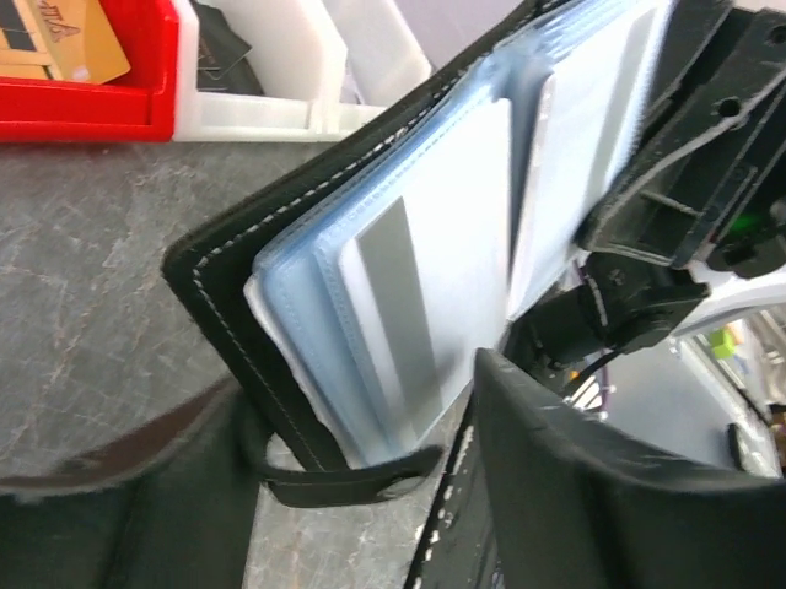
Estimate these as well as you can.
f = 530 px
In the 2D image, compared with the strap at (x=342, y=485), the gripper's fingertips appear higher.
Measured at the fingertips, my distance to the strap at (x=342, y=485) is 0.042 m.
